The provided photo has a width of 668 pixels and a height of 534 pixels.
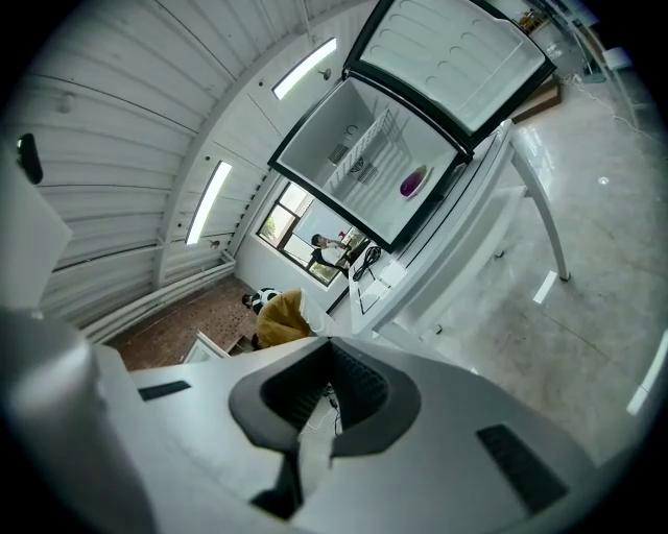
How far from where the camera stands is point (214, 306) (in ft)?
8.426

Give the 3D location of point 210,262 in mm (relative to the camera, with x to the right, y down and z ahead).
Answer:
(-2767, -22, 3030)

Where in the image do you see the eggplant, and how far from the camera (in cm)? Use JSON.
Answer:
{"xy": [412, 184], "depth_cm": 45.1}

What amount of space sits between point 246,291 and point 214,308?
0.929 meters

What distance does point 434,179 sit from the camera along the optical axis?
401mm

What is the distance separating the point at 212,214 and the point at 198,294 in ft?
5.111

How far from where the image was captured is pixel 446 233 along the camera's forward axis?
12.26 inches

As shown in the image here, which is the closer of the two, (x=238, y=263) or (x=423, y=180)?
(x=423, y=180)

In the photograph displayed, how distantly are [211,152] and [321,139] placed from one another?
2068mm

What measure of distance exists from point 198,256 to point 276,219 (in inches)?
71.91

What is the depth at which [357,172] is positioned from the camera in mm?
582

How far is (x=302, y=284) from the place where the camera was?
3.544m

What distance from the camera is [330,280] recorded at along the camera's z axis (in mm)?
3546

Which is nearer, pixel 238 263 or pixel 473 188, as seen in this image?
pixel 473 188

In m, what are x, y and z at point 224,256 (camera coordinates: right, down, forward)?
(-2.578, -0.173, 3.329)

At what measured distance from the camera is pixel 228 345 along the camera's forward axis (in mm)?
2175

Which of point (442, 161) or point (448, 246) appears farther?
point (442, 161)

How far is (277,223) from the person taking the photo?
348.4 centimetres
